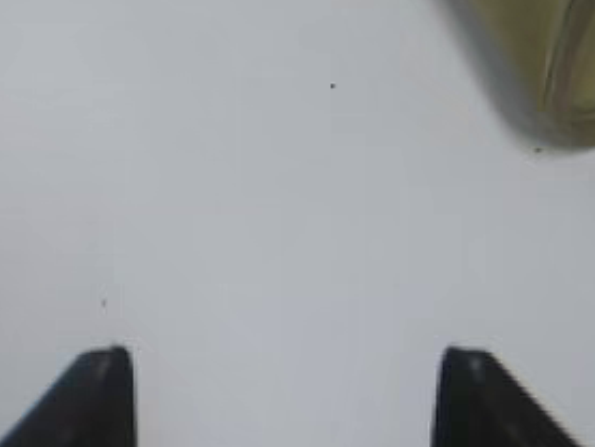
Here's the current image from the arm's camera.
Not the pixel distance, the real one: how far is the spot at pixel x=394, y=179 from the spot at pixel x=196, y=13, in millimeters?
103 mm
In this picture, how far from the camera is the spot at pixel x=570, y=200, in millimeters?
372 mm
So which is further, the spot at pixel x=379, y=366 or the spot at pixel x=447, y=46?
the spot at pixel x=447, y=46
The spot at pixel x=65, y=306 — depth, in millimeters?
342 mm
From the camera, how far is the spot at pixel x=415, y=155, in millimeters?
377 mm
